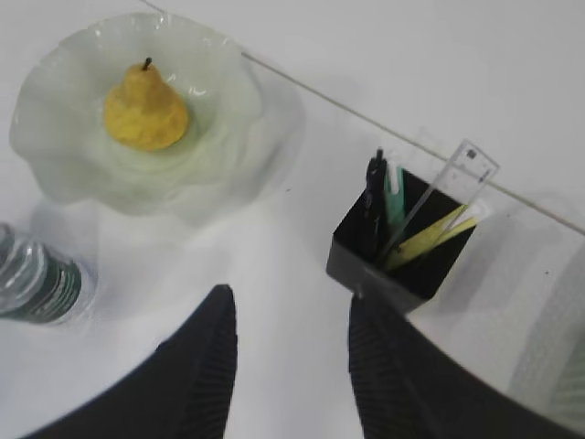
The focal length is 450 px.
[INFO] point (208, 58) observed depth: 17.7 in
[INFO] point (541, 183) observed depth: 16.6 in
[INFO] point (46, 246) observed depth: 13.3 in
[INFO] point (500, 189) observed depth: 16.6 in
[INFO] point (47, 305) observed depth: 13.1 in
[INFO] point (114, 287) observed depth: 15.6 in
